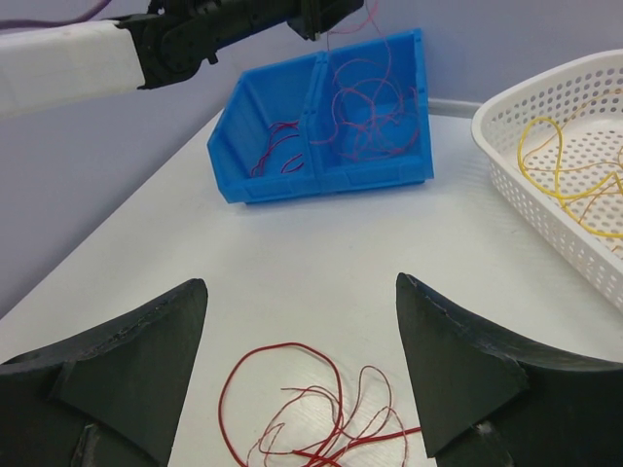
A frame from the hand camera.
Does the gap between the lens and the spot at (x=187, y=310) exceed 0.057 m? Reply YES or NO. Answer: YES
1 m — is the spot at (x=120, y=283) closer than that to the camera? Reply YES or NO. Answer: YES
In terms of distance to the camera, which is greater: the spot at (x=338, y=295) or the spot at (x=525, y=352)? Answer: the spot at (x=338, y=295)
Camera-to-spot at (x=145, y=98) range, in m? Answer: 0.732 m
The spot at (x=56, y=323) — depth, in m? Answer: 0.566 m
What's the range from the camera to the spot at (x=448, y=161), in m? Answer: 0.536 m
